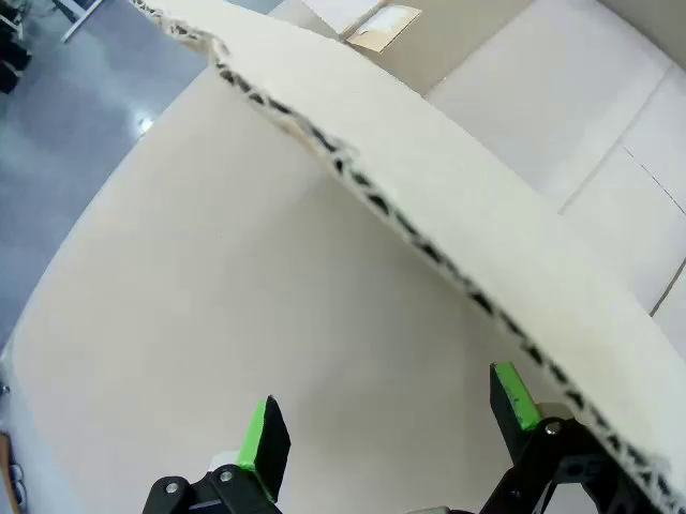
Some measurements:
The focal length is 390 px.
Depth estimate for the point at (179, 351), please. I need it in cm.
28.4 cm.

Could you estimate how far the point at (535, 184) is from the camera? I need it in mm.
234 mm.

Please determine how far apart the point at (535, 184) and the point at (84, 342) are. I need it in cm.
40.7 cm.

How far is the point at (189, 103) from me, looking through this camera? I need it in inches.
12.3 in.

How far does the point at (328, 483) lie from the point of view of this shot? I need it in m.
0.242 m.

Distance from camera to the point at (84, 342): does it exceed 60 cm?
No.

